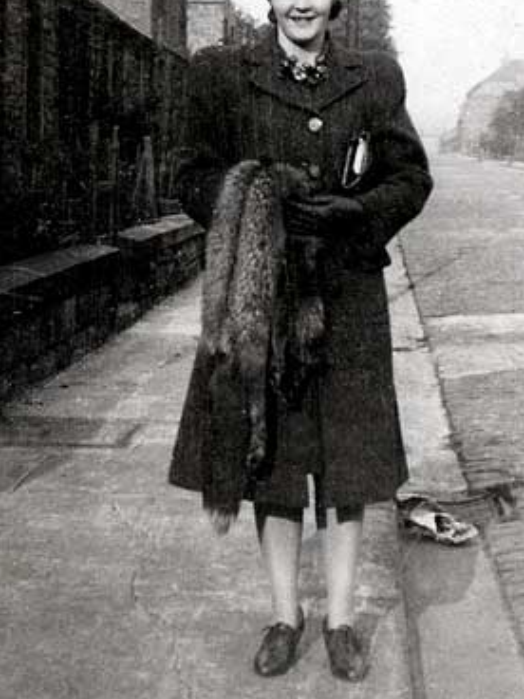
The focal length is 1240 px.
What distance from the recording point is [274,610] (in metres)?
3.60

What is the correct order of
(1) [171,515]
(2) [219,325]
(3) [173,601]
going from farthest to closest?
(1) [171,515]
(3) [173,601]
(2) [219,325]

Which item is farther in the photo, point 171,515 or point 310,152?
point 171,515

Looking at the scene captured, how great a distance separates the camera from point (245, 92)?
3.31 metres

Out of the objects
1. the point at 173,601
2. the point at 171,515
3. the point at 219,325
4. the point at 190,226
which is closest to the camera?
the point at 219,325

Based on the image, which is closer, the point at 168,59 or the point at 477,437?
the point at 477,437

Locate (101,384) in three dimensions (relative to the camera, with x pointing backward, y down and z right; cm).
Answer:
(-747, 20, -95)

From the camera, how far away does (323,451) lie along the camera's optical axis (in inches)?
133

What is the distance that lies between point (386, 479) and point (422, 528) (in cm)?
158

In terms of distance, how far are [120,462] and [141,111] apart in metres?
6.65

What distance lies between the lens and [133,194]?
11703 millimetres

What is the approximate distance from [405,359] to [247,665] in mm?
5987

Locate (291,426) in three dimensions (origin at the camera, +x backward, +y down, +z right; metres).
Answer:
(-3.34, 0.20, 0.08)

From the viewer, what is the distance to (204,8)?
131 ft

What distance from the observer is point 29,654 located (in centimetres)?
352

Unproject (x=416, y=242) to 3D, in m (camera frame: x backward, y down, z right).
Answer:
(-21.43, -1.86, 2.69)

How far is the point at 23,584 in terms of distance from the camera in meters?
4.05

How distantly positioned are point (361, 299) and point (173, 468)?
0.69 meters

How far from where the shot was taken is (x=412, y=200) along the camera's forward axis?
329cm

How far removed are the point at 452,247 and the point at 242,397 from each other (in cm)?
1703

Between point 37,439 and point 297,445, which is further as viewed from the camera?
point 37,439

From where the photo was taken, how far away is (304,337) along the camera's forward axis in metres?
3.22

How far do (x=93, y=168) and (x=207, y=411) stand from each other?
6763 millimetres
